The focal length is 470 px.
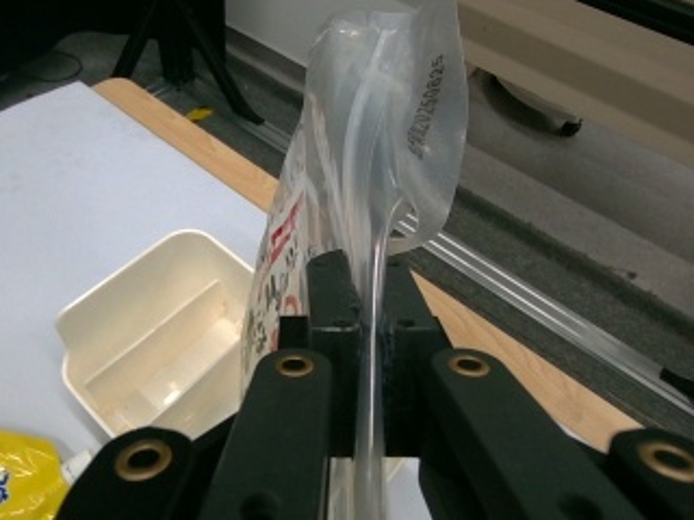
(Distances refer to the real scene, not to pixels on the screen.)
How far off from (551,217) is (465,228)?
0.961 feet

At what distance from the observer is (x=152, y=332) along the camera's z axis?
13.30 inches

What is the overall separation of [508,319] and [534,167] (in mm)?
631

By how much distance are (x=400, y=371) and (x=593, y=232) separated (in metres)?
1.582

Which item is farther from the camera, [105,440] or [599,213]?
[599,213]

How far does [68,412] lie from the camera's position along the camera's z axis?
13.83 inches

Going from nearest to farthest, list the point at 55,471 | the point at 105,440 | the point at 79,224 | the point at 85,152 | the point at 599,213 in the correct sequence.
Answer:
the point at 55,471 < the point at 105,440 < the point at 79,224 < the point at 85,152 < the point at 599,213

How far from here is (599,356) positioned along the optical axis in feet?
3.961

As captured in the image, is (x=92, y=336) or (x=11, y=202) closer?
(x=92, y=336)

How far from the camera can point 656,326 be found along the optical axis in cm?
130.1

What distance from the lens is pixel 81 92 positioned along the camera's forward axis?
0.583 meters

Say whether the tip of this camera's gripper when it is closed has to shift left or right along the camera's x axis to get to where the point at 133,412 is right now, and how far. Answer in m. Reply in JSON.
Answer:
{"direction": "left", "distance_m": 0.168}

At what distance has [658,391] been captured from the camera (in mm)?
1175

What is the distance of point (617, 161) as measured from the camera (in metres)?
1.707

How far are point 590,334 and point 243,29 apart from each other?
4.956 feet

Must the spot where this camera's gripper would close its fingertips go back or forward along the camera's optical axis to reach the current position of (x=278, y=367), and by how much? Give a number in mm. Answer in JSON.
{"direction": "back", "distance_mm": 43}

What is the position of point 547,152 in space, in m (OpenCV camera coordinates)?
(0.692, -0.373, 1.687)

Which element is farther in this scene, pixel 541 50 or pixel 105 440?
pixel 541 50

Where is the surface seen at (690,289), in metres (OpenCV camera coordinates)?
(0.963, 0.082, 1.395)

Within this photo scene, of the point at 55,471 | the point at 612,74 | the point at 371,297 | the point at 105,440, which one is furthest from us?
the point at 612,74

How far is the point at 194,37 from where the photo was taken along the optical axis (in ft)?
4.789

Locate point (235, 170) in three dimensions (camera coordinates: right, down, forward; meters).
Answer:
(-0.136, -0.109, 0.562)

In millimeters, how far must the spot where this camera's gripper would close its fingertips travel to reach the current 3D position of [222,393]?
295

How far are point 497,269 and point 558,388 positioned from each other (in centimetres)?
90.4

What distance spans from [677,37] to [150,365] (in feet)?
2.911

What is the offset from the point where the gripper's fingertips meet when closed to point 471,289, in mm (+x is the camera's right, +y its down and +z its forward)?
(333, 72, 1186)

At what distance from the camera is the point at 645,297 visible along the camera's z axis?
1353 mm
